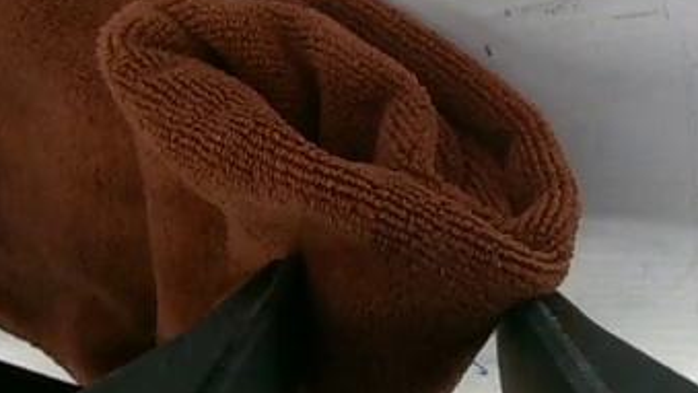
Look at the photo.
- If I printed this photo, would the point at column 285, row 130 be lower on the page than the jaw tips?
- no
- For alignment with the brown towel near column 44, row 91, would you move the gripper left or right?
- left
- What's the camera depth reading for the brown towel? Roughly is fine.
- 171 mm
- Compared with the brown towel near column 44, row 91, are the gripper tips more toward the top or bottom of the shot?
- bottom
